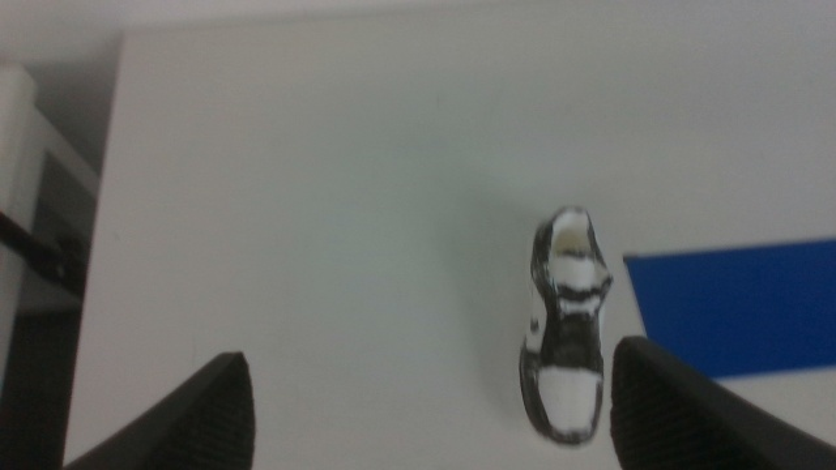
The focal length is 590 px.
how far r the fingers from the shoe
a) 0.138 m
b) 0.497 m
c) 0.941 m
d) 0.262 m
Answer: d)
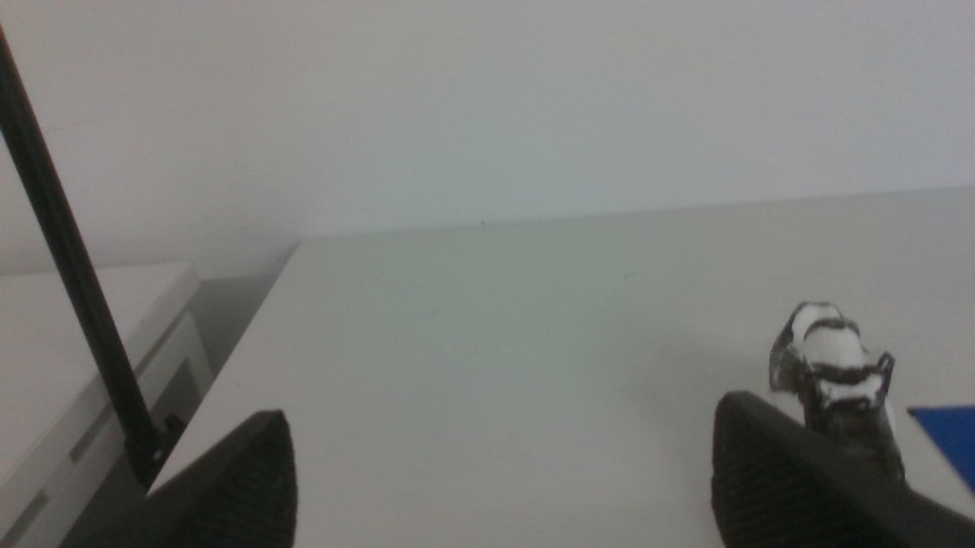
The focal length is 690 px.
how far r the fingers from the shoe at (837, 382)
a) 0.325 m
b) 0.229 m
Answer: b)
